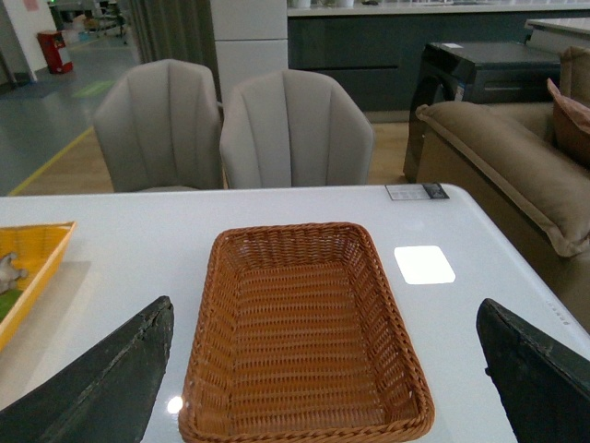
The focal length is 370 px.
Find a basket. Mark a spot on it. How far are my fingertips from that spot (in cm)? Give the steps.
Where the fingertips would meet: pixel (323, 307), depth ≈ 10.0 cm
Basket: pixel (301, 353), depth ≈ 47.0 cm
Ahead = object depth - fingertip depth = 47.0 - 10.0 = 37.0 cm
Right of the fingertips ≈ 0.1 cm
Down from the fingertips ≈ 14.1 cm
Straight-line distance = √(ahead² + right² + down²) = √(37.0² + 0.1² + 14.1²) = 39.6 cm
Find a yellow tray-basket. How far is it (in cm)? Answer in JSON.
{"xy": [40, 245], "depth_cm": 63.7}
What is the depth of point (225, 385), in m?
0.425
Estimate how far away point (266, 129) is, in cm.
106.0
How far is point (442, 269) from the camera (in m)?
0.626
